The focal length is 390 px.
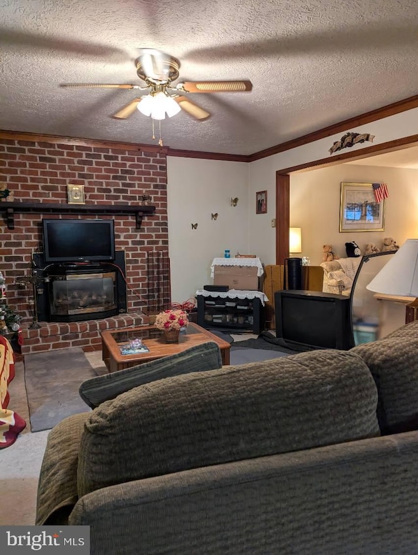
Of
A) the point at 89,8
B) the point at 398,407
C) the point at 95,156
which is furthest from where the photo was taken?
the point at 95,156

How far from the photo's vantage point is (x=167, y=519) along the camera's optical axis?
30.1 inches

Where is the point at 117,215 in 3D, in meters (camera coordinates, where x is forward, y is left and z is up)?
(4.73, 1.12, 0.76)

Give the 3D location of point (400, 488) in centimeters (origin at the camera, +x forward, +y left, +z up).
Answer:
(95, -47, -51)

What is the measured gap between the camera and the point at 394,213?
6.95 m

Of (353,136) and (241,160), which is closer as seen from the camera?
(353,136)

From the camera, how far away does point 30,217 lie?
4.29 meters

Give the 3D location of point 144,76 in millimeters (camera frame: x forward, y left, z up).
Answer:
(2559, 423, 1321)

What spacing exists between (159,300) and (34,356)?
1.66 m

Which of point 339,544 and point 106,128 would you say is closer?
point 339,544

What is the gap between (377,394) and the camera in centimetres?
101

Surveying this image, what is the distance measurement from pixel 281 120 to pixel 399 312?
2.24 m

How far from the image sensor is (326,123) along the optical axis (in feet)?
13.0

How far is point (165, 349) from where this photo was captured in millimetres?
2840

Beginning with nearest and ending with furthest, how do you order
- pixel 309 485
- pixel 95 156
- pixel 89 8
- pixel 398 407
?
1. pixel 309 485
2. pixel 398 407
3. pixel 89 8
4. pixel 95 156

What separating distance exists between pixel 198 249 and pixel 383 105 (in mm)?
2787

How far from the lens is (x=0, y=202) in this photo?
402 cm

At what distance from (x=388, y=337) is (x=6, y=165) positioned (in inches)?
166

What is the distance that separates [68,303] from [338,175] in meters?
4.52

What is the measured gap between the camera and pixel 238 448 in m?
0.86

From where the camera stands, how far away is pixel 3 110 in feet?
11.2

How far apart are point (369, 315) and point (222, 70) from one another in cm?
192

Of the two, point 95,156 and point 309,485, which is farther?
point 95,156
